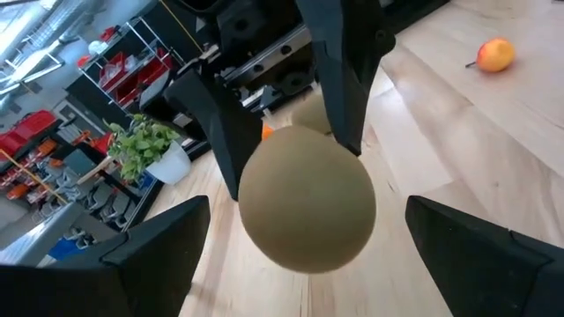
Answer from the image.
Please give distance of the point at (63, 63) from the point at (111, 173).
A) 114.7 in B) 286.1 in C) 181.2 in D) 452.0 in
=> A
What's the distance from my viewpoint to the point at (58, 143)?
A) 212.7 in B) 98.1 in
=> B
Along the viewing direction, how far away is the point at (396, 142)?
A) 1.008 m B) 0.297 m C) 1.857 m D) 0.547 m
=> B
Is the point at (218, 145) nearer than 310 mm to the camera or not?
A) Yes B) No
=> A
